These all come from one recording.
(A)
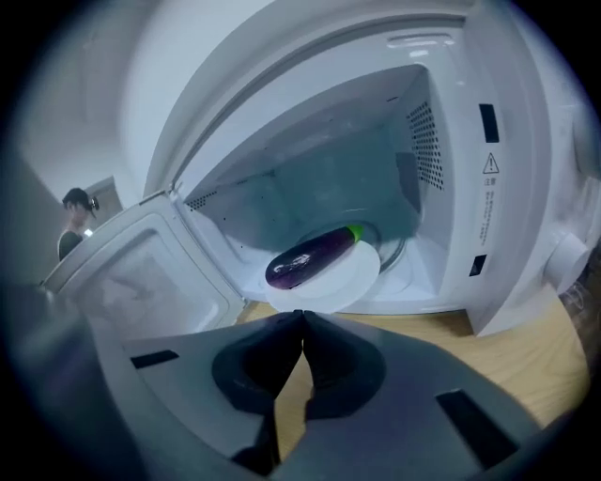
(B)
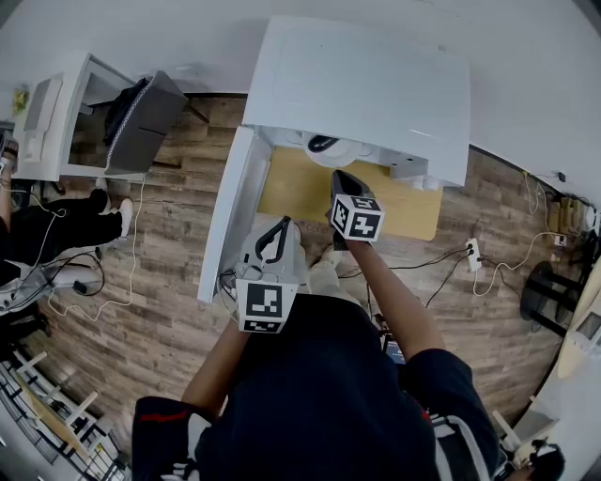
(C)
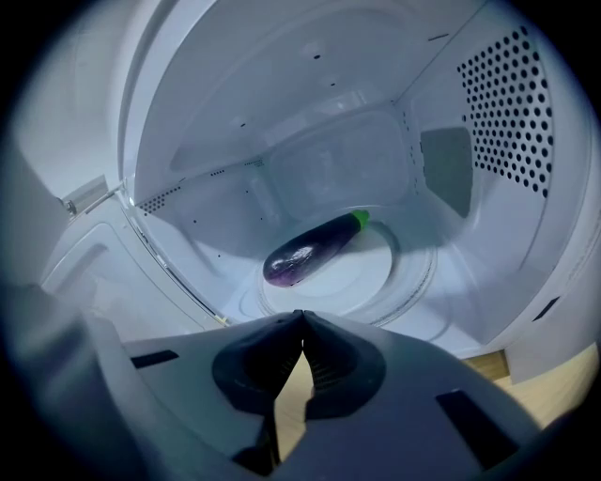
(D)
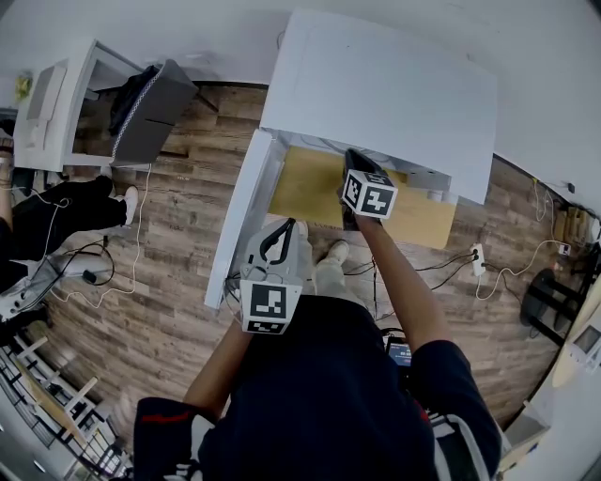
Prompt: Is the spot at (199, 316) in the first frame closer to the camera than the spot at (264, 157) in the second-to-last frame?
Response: yep

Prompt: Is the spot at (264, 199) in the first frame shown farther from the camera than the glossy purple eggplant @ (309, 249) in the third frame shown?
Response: yep

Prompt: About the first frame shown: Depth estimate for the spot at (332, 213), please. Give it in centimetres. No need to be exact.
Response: roughly 37 centimetres

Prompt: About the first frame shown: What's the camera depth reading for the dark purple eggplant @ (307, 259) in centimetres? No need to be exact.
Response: roughly 17 centimetres

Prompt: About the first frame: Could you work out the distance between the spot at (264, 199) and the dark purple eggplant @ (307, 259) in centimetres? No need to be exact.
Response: roughly 23 centimetres

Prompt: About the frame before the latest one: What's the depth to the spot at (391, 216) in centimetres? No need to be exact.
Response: roughly 21 centimetres

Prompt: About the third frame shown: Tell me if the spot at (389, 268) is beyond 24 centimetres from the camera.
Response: nope

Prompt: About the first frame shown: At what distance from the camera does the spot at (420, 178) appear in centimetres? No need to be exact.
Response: roughly 12 centimetres

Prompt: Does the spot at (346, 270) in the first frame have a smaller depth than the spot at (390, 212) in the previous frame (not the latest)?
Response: yep

